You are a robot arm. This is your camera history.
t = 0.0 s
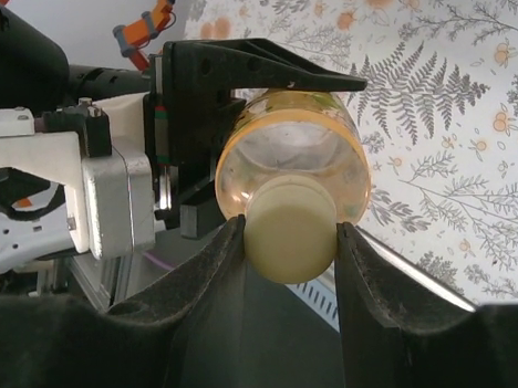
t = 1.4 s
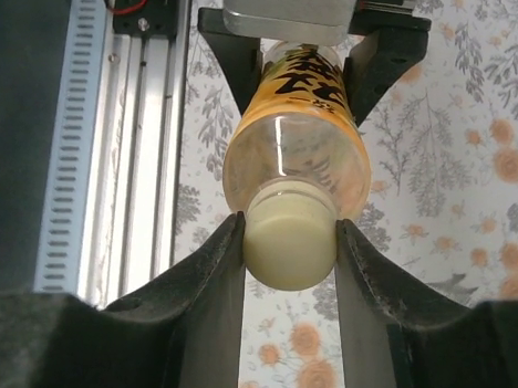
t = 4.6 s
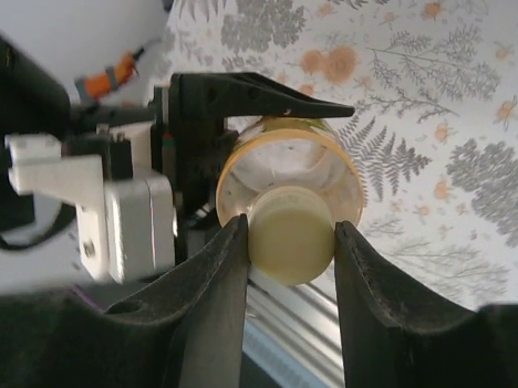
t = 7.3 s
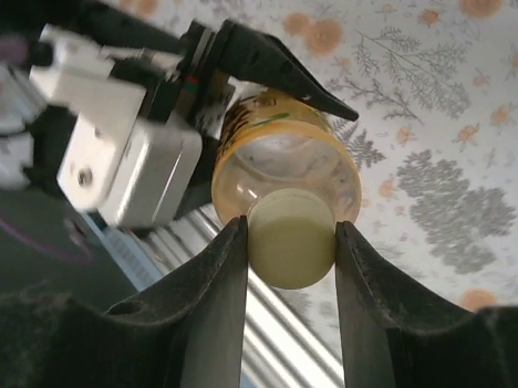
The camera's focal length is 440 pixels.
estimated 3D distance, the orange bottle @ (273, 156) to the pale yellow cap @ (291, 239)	0.05 m.
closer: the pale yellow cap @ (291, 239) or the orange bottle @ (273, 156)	The pale yellow cap.
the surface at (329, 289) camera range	0.09 m.
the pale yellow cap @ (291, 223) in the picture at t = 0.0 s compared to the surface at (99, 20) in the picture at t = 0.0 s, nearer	The pale yellow cap @ (291, 223) in the picture at t = 0.0 s.
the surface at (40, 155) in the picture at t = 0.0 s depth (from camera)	0.16 m.
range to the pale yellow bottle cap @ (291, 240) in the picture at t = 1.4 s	0.13 m.
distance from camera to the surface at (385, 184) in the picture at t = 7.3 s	0.45 m.
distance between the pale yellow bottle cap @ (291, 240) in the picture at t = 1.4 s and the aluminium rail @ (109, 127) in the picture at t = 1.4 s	0.40 m.
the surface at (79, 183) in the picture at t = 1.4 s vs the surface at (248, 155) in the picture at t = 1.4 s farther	The surface at (79, 183) in the picture at t = 1.4 s.
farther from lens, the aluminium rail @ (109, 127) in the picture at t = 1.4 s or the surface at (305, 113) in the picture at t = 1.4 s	The aluminium rail @ (109, 127) in the picture at t = 1.4 s.
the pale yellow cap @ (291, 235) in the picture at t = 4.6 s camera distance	0.14 m.
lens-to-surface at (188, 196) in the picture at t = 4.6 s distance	0.24 m.
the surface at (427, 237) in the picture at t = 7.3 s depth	0.42 m.
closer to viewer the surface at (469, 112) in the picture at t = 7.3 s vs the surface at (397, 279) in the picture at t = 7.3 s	The surface at (397, 279) in the picture at t = 7.3 s.
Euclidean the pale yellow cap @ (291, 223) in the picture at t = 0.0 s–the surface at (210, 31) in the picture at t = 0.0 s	0.60 m.
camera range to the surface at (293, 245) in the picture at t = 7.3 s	0.14 m.
